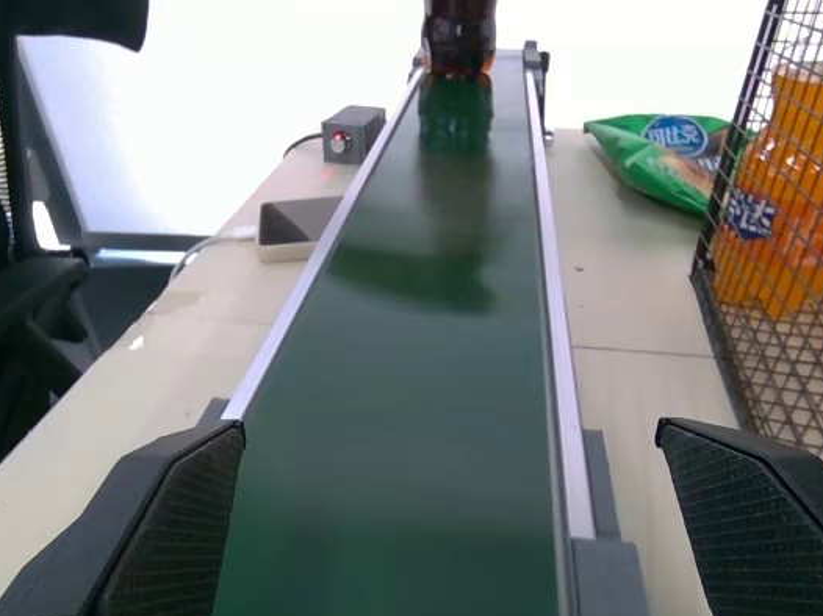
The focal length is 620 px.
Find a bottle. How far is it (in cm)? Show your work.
Position in the image: (446, 53)
Edges: (421, 39), (495, 39)
Apparent span = 495 - 421 = 74 px
True span: about 6.1 cm
Depth = focal length * true span / apparent span = 620 * 6.1 / 74 = 51.1 cm
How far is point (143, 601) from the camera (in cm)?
6.4
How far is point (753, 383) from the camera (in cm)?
28.6
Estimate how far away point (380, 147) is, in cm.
35.4
